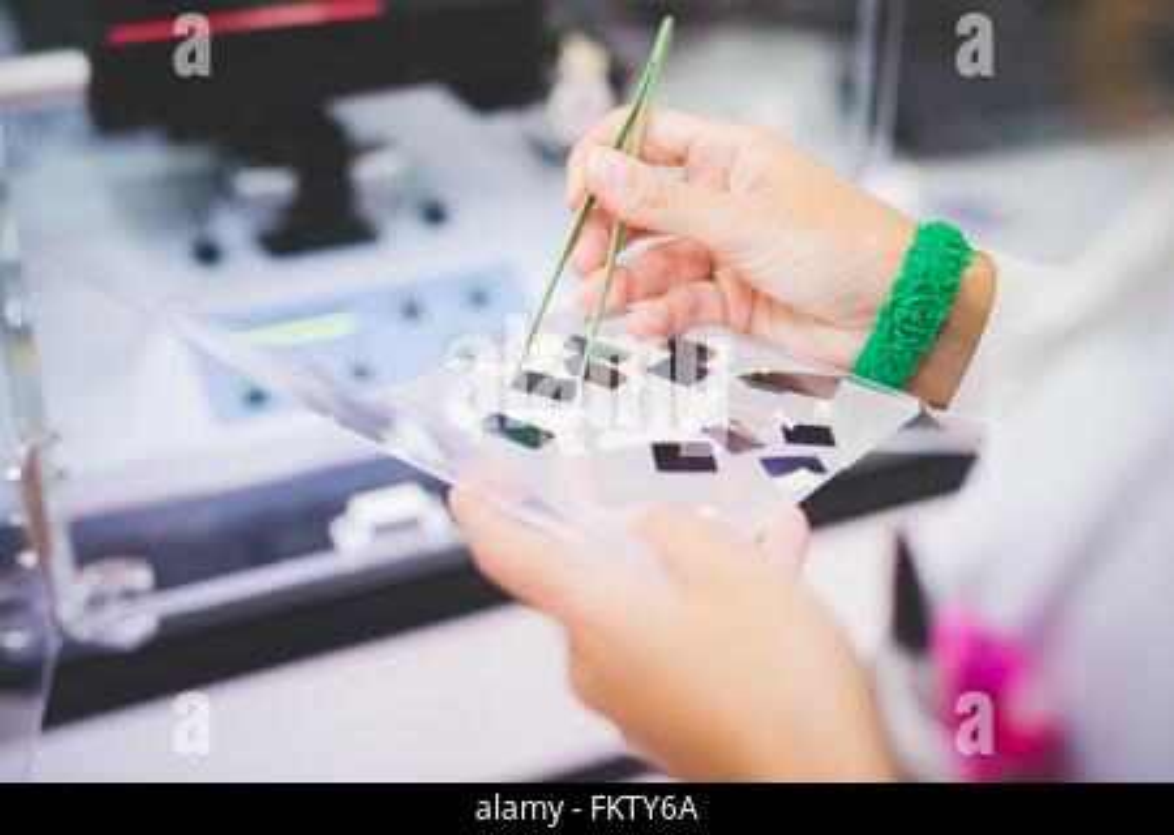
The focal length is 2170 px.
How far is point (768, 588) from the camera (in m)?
0.577
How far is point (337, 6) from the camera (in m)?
0.809
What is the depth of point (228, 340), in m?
0.771
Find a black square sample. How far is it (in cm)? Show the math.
Pixel: (794, 382)
Edges: (742, 379), (838, 387)
Size in the image = √((838 − 742)² + (387 − 379)²) = 96 px
True size ≈ 3.0 cm
Distance from the camera = focal length × true size ÷ size in the image = 2170 × 3.0 ÷ 96 = 67.8 cm
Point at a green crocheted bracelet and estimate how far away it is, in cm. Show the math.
Pixel: (917, 306)
Edges: (877, 382), (953, 228)
Size in the image = √((953 − 877)² + (382 − 228)²) = 172 px
True size ≈ 5.3 cm
Distance from the camera = focal length × true size ÷ size in the image = 2170 × 5.3 ÷ 172 = 66.9 cm
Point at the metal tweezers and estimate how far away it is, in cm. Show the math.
Pixel: (585, 210)
Edges: (517, 374), (671, 16)
Size in the image = √((671 − 517)² + (374 − 16)²) = 390 px
True size ≈ 11.9 cm
Distance from the camera = focal length × true size ÷ size in the image = 2170 × 11.9 ÷ 390 = 66.2 cm
